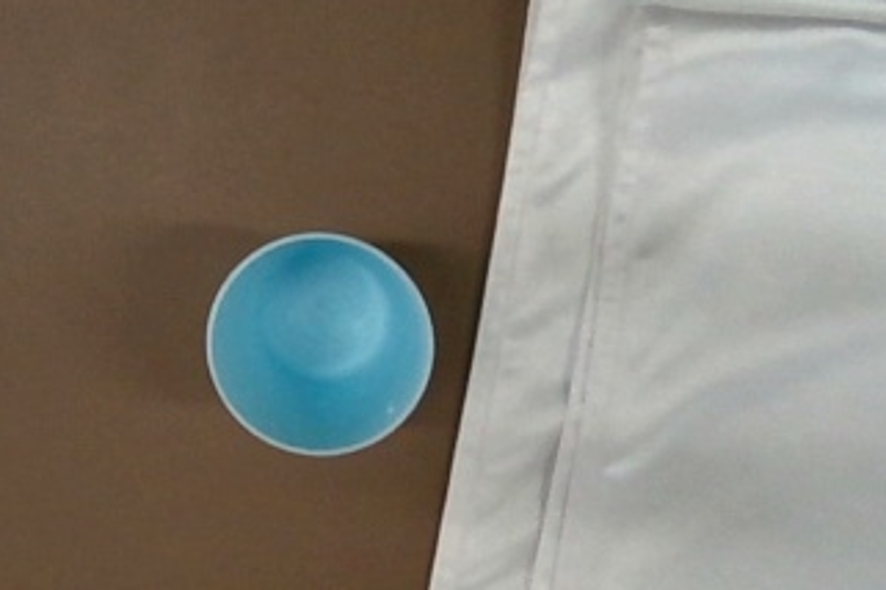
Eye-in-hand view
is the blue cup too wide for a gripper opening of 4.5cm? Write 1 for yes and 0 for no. 1
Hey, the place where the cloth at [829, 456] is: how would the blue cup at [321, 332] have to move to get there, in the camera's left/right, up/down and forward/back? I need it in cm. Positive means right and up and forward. (21.2, -5.2, 0.3)
